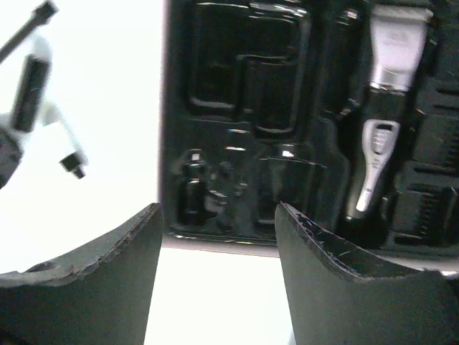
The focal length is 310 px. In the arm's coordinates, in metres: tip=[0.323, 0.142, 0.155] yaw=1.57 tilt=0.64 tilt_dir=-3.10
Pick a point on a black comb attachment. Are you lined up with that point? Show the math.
Black comb attachment: at (457, 131)
Where the gripper would land if it went straight down: (222, 167)
Offset right in the picture ≈ 0.176 m
Offset up in the picture ≈ 0.030 m
Picture right, in the arm's axes = (cos(yaw), sin(yaw)) = (cos(1.57), sin(1.57)) = (0.001, 1.000)
Picture up, in the arm's axes = (-sin(yaw), cos(yaw)) = (-1.000, 0.001)
Move = offset right * picture right + offset up * picture up = 0.176 * (0.001, 1.000) + 0.030 * (-1.000, 0.001) = (-0.030, 0.176) m
New position = tip + move = (0.323, 0.142) + (-0.030, 0.176) = (0.293, 0.318) m
Length of the move = sqrt((-0.030)^2 + 0.176^2) = 0.179 m
Lined up (within 0.02 m)? 0.179 >= 0.02, so no
